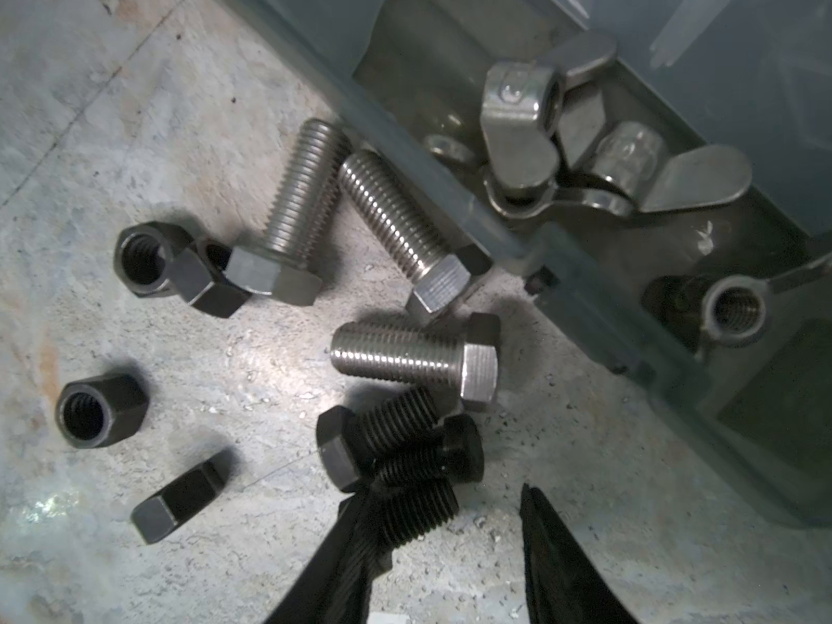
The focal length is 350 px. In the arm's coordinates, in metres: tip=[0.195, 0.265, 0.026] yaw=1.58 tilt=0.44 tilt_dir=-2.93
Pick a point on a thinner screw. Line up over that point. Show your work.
Thinner screw: pixel (305, 202)
Going straight down, the gripper lands at: (443, 488)
Offset right in the image ~ -0.039 m
Offset up in the image ~ 0.077 m
Image right, in the arm's axes = (cos(yaw), sin(yaw)) = (cos(1.58), sin(1.58)) = (-0.009, 1.000)
Image up, in the arm's axes = (-sin(yaw), cos(yaw)) = (-1.000, -0.009)
Move = offset right * image right + offset up * image up = -0.039 * (-0.009, 1.000) + 0.077 * (-1.000, -0.009) = (-0.077, -0.040) m
Target = tip + move = (0.195, 0.265) + (-0.077, -0.040) = (0.118, 0.225) m
Distance to move = sqrt((-0.077)**2 + (-0.040)**2) = 0.087 m
Lined up already (within 0.02 m)? 0.087 >= 0.02, so no
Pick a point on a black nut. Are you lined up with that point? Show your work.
Black nut: pixel (101, 408)
Going straight down, the gripper lands at: (443, 488)
Offset right in the image ~ -0.116 m
Offset up in the image ~ 0.018 m
Image right, in the arm's axes = (cos(yaw), sin(yaw)) = (cos(1.58), sin(1.58)) = (-0.009, 1.000)
Image up, in the arm's axes = (-sin(yaw), cos(yaw)) = (-1.000, -0.009)
Move = offset right * image right + offset up * image up = -0.116 * (-0.009, 1.000) + 0.018 * (-1.000, -0.009) = (-0.017, -0.116) m
Target = tip + move = (0.195, 0.265) + (-0.017, -0.116) = (0.178, 0.149) m
Distance to move = sqrt((-0.017)**2 + (-0.116)**2) = 0.117 m
Lined up (within 0.02 m)? 0.117 >= 0.02, so no
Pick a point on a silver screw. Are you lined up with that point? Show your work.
Silver screw: pixel (378, 352)
Going straight down, the gripper lands at: (443, 488)
Offset right in the image ~ -0.019 m
Offset up in the image ~ 0.038 m
Image right, in the arm's axes = (cos(yaw), sin(yaw)) = (cos(1.58), sin(1.58)) = (-0.009, 1.000)
Image up, in the arm's axes = (-sin(yaw), cos(yaw)) = (-1.000, -0.009)
Move = offset right * image right + offset up * image up = -0.019 * (-0.009, 1.000) + 0.038 * (-1.000, -0.009) = (-0.038, -0.019) m
Target = tip + move = (0.195, 0.265) + (-0.038, -0.019) = (0.157, 0.246) m
Distance to move = sqrt((-0.038)**2 + (-0.019)**2) = 0.042 m
Lined up (within 0.02 m)? 0.042 >= 0.02, so no
